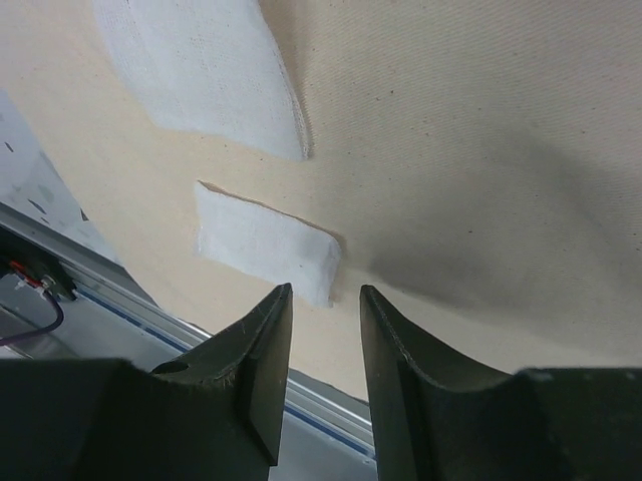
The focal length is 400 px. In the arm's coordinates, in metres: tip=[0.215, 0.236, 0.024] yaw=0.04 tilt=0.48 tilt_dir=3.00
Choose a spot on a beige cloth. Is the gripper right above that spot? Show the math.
Beige cloth: pixel (473, 170)
Where the gripper would land: (342, 268)
Offset right in the picture ~ 0.038 m
Offset up in the picture ~ 0.061 m
Picture right, in the arm's axes = (cos(yaw), sin(yaw)) = (cos(0.04), sin(0.04)) = (0.999, 0.040)
Picture up, in the arm's axes = (-sin(yaw), cos(yaw)) = (-0.040, 0.999)
Move = offset right * picture right + offset up * picture up = 0.038 * (0.999, 0.040) + 0.061 * (-0.040, 0.999) = (0.036, 0.062) m
Goal = tip + move = (0.215, 0.236) + (0.036, 0.062) = (0.251, 0.298) m
Distance to move = sqrt(0.036**2 + 0.062**2) = 0.072 m
Lined up (within 0.02 m)? 0.072 >= 0.02, so no
